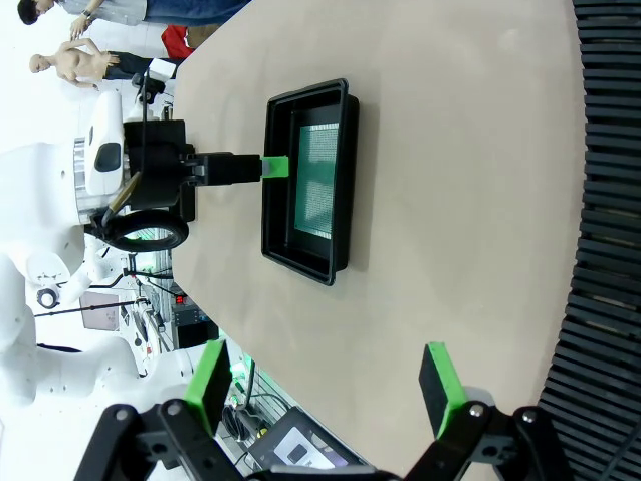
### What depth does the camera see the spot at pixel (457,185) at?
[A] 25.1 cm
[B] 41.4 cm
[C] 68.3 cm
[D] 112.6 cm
A

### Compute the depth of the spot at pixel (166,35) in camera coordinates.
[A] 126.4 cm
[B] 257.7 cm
B

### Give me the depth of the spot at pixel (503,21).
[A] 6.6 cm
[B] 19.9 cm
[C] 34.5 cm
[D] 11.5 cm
B

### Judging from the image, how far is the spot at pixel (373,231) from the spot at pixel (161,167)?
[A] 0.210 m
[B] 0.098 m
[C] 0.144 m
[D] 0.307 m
A

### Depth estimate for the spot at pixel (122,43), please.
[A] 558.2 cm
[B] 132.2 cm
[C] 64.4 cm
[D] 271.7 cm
D

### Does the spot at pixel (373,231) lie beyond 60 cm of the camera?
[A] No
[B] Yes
A

